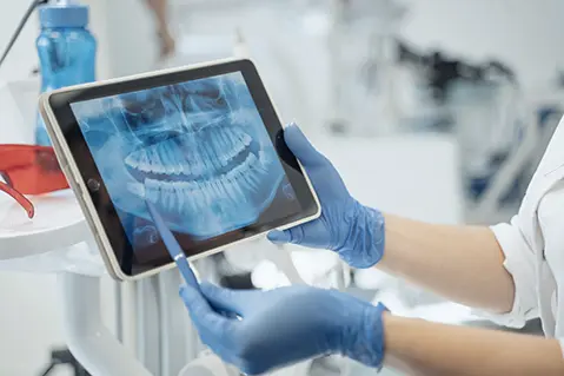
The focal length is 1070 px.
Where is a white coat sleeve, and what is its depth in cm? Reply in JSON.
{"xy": [518, 272], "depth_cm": 114.8}
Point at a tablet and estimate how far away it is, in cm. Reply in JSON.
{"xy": [177, 162], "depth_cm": 96.9}
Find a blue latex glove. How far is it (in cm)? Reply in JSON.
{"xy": [336, 211], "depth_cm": 111.2}
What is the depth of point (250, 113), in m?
1.025
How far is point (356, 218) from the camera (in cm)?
113.1
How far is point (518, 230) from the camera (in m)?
1.168
